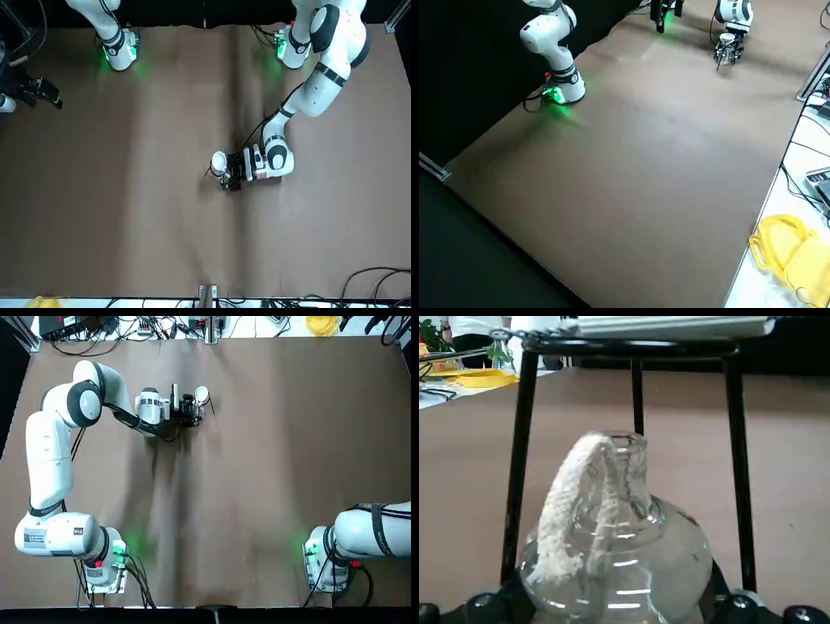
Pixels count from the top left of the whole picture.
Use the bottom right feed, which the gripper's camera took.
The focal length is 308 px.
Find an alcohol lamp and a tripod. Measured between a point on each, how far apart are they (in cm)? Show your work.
Alcohol lamp: pixel (622, 578), depth ≈ 10.4 cm
Tripod: pixel (740, 475), depth ≈ 10.8 cm
Gap in the image plane ≈ 5.4 cm
Depth gap = 10.8 − 10.4 = 0.4 cm
Distance = √(gap in the image plane² + depth gap²) = √(5.4² + 0.4²) = 5.4 cm
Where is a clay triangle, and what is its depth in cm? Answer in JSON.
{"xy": [676, 317], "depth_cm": 9.0}
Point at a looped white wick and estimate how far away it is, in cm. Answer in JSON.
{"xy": [562, 515], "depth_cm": 10.5}
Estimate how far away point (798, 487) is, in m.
0.287
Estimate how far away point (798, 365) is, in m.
1.240
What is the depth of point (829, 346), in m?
1.216
